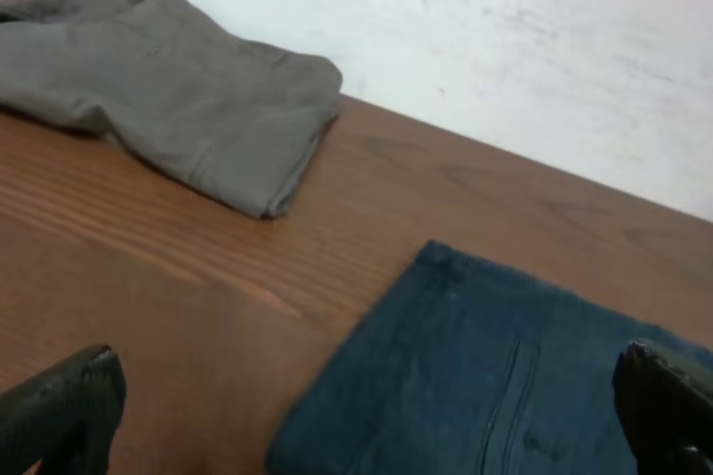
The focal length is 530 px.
- gripper move toward the navy cloth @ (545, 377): Right 0.111 meters; down 0.183 meters; forward 0.174 meters
- the grey garment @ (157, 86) left/right of gripper: Left
- depth reading for the grey garment: 0.428 meters
